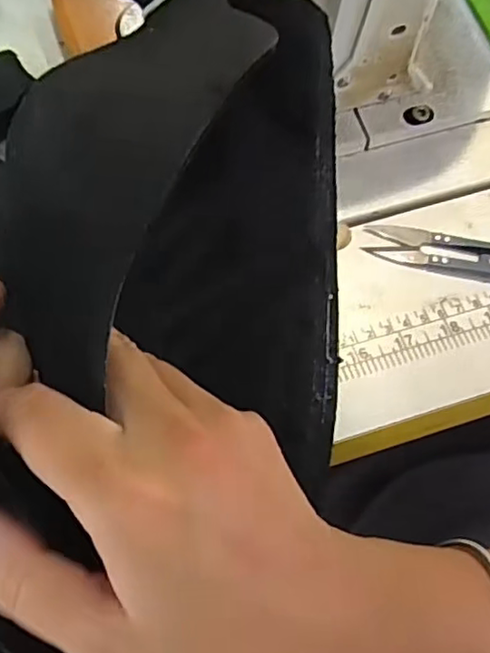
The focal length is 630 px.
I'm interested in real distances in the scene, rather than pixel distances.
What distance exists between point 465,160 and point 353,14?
0.112 metres

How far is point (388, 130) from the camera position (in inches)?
14.52

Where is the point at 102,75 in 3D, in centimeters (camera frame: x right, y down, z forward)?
(-5.1, -8.9, 23.5)

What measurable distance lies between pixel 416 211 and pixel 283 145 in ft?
0.385

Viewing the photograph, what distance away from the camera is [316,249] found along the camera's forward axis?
0.287m

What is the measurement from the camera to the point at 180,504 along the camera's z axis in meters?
0.158

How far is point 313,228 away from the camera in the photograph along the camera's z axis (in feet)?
0.932

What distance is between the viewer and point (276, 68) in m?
0.266

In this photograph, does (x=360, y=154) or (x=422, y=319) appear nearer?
(x=422, y=319)

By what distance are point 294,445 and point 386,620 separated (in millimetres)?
98

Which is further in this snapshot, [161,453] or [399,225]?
[399,225]

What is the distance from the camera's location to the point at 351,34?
12.54 inches

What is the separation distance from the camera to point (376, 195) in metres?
0.361

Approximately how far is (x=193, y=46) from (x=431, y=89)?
0.198 m

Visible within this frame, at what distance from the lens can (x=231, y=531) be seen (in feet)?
0.538

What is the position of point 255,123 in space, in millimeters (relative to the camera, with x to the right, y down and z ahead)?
(4, -84, 272)

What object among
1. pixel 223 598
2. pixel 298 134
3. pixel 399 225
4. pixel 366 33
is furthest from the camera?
pixel 399 225

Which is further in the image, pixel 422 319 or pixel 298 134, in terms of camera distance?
pixel 422 319

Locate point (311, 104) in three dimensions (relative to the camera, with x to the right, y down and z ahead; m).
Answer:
(0.028, -0.092, 0.270)

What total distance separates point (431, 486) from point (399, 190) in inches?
8.60

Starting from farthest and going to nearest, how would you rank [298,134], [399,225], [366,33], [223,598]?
[399,225], [366,33], [298,134], [223,598]

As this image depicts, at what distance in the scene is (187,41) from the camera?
0.233m

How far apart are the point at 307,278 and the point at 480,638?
0.522ft
